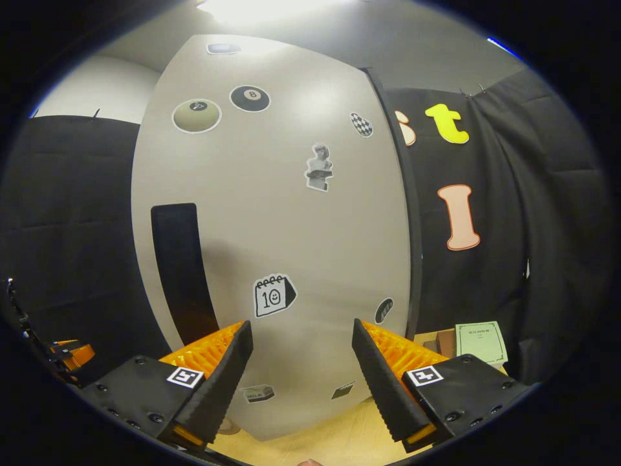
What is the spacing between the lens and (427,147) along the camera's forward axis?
69.4cm

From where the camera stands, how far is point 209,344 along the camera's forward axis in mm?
95

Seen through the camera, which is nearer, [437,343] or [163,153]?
[163,153]

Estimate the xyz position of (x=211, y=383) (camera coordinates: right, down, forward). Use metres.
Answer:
(-0.041, 0.073, 0.057)

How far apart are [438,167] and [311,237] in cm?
78.1

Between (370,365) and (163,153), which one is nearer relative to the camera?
(370,365)

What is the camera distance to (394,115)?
290 mm

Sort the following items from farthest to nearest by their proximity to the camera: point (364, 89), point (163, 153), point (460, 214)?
point (460, 214) > point (364, 89) > point (163, 153)

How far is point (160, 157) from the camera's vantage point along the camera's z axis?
11.3 centimetres

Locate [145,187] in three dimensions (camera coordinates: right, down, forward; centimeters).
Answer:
(-11.6, -3.8, 10.7)

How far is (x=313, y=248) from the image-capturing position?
19.7 cm

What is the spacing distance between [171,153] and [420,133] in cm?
93.2

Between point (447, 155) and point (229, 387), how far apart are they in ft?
3.226

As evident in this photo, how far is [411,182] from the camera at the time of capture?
295 mm

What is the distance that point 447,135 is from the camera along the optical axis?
0.665 m

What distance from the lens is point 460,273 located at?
65.4 cm

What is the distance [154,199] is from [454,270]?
35.57 inches
